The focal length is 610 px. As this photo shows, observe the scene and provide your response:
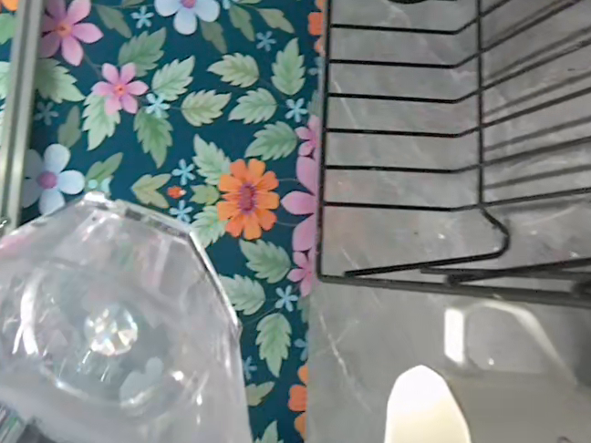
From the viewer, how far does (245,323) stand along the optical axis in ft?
2.817

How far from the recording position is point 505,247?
439mm

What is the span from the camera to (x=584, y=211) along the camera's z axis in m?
0.379

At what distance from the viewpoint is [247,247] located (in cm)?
86.1

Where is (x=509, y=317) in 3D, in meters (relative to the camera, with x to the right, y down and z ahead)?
(0.106, 0.043, 0.326)

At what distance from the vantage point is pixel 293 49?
0.886m

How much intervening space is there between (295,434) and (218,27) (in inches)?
21.38

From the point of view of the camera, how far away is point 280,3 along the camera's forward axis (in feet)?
2.888

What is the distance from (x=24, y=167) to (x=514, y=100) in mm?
602

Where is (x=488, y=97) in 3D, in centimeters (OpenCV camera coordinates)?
(14.2, -8.8, 46.5)

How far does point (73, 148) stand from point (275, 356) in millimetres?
384

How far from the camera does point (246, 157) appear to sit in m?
0.862

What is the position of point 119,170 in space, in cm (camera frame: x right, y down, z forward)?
(-23.7, -6.6, 80.5)

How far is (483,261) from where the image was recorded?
1.416 feet

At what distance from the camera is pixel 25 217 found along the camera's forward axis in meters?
0.766
